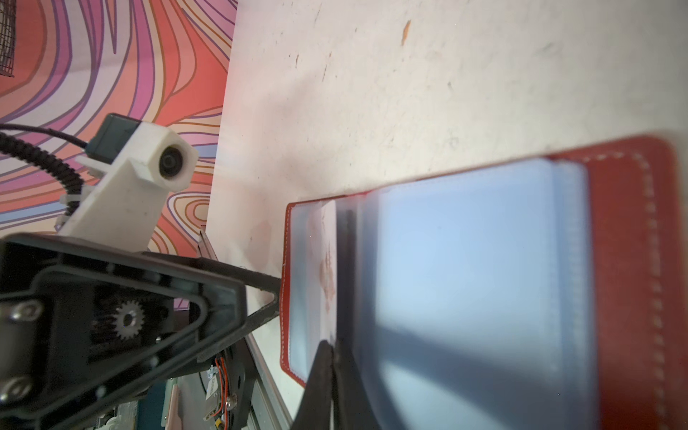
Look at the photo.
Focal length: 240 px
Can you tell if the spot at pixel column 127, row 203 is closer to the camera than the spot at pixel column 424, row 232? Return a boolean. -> False
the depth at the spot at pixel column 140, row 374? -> 3.2 inches.
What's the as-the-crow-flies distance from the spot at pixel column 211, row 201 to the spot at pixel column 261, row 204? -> 10.9 inches.
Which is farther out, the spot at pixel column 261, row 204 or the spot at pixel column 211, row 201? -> The spot at pixel column 211, row 201.
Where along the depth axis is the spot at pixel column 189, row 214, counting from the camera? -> 20.7 inches.
